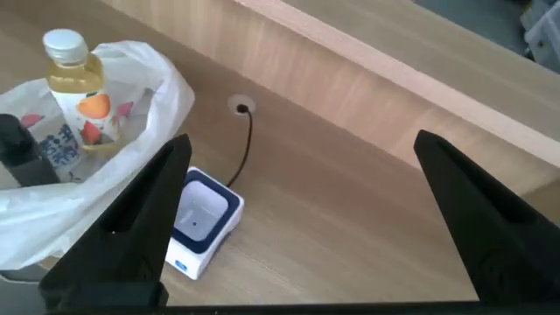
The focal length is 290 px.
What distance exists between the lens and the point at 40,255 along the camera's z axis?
0.33 meters

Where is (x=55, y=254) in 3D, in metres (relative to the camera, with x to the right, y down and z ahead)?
(-0.277, 0.122, 0.343)

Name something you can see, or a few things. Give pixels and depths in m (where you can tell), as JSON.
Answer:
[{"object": "scanner", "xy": [202, 223], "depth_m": 0.380}, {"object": "drink bottle", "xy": [74, 88]}, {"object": "bag", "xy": [80, 208]}]

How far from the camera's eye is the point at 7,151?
319mm

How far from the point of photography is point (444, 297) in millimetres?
460

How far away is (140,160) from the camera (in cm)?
39.9

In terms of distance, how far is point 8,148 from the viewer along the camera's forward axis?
31.8 cm

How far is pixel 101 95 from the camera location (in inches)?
15.32

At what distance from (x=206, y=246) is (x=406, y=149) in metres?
0.44

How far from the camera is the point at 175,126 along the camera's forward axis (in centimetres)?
46.8

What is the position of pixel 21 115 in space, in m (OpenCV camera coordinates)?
(-0.386, -0.059, 0.416)

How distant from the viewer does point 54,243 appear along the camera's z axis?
0.34m
